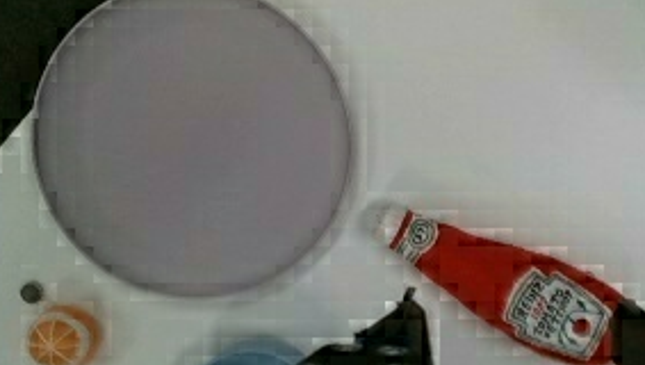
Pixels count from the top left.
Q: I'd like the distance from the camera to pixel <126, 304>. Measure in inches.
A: 22.5 in
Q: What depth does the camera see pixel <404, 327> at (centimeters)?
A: 14.1 cm
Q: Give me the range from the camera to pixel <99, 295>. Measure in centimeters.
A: 57.3 cm
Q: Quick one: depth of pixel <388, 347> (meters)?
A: 0.130 m
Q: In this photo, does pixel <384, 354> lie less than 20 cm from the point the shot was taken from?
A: Yes
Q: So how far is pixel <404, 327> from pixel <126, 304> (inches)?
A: 18.4 in
